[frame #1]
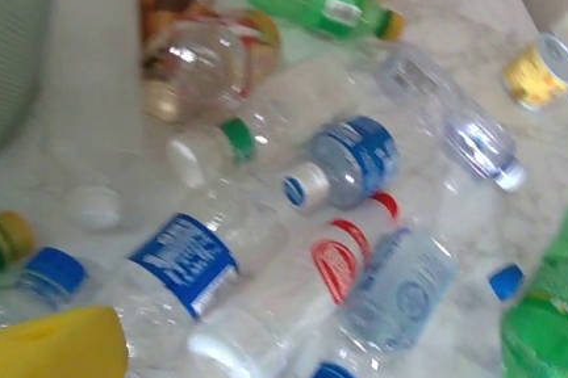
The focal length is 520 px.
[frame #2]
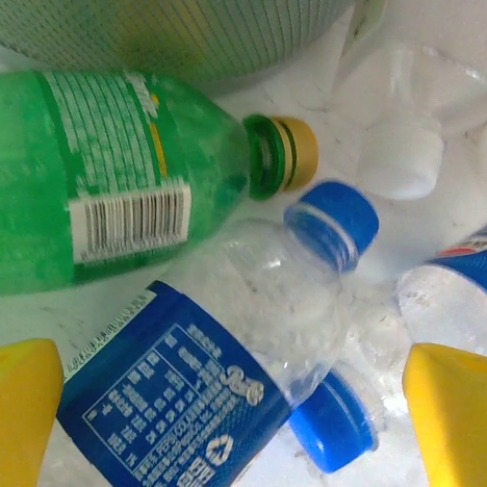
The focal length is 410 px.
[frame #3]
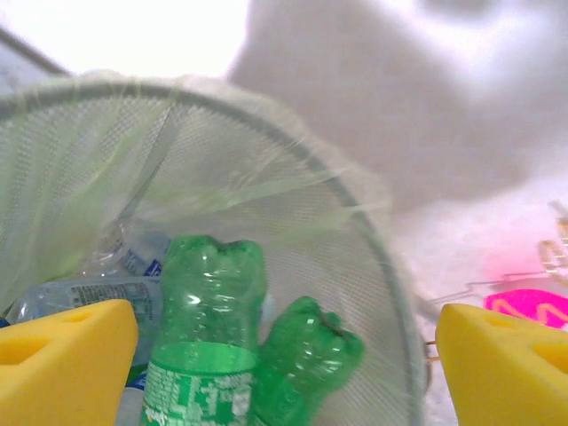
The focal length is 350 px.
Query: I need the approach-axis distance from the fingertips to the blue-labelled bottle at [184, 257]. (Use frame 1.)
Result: 166 millimeters.
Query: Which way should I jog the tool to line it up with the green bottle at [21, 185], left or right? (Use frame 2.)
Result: Left.
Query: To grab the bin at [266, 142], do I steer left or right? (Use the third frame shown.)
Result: Left.
